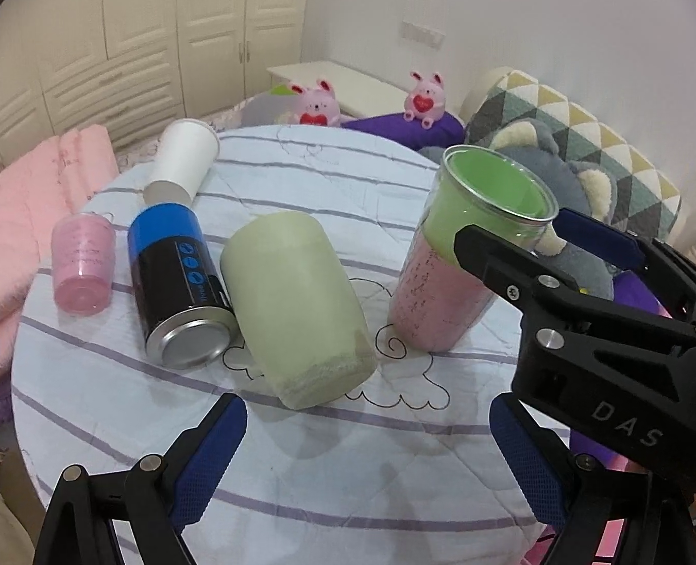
Q1. Is a round table in the frame? Reply YES or NO.
A1. YES

